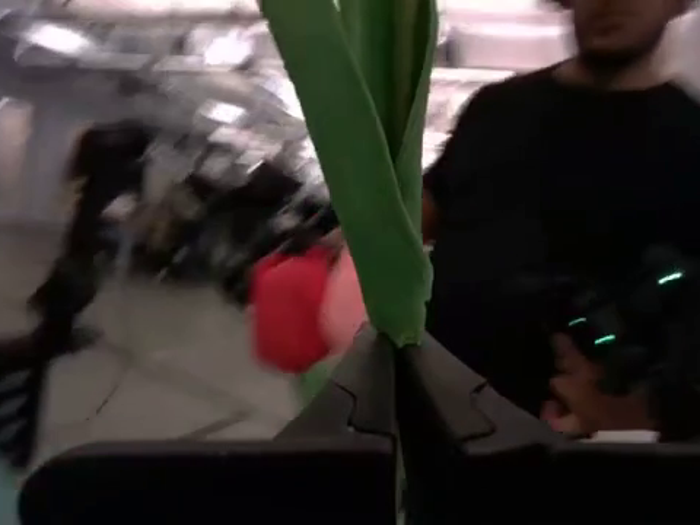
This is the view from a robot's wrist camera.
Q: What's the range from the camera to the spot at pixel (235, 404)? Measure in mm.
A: 2847 millimeters
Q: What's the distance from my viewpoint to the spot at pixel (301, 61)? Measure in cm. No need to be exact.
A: 9 centimeters
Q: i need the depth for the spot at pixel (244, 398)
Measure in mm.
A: 2956 millimeters
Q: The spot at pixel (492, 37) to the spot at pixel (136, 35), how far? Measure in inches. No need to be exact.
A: 130 inches
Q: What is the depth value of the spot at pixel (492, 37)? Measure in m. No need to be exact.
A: 3.46 meters
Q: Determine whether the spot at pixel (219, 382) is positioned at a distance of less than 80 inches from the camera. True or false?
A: False
